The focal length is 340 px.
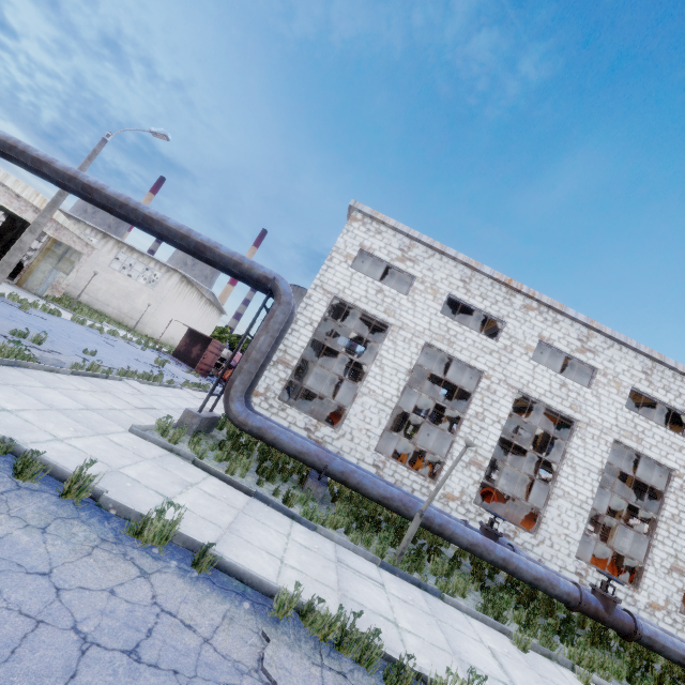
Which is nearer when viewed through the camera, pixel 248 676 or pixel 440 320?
pixel 248 676

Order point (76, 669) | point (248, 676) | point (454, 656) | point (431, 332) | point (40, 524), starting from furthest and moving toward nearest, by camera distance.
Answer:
point (431, 332)
point (454, 656)
point (40, 524)
point (248, 676)
point (76, 669)

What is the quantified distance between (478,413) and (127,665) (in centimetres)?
1407

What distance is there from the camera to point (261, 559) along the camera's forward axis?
5.00 metres

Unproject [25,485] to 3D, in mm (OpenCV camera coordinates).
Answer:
(-3666, 1651, 3957)

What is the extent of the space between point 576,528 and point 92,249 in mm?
34786

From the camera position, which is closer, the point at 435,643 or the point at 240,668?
the point at 240,668

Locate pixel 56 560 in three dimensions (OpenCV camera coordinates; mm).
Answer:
(-2648, 2015, 3168)

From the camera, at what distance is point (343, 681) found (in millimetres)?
3541

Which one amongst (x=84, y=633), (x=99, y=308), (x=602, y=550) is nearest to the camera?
(x=84, y=633)

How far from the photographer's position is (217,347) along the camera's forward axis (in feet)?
92.1

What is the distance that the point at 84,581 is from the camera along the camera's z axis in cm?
310

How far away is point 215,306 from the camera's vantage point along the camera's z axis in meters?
49.0

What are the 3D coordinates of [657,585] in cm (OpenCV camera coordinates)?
(1255, 970, 1364)

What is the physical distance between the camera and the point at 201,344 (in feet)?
100.0

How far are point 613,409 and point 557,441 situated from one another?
21.0 m

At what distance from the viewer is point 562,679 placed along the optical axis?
21.1 ft

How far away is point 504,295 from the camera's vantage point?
15.6 m

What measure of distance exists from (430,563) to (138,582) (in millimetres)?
7914

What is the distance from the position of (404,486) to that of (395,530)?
13.8ft

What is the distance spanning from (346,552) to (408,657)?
3.18 m

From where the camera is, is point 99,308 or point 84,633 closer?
point 84,633

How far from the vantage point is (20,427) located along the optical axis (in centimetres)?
518
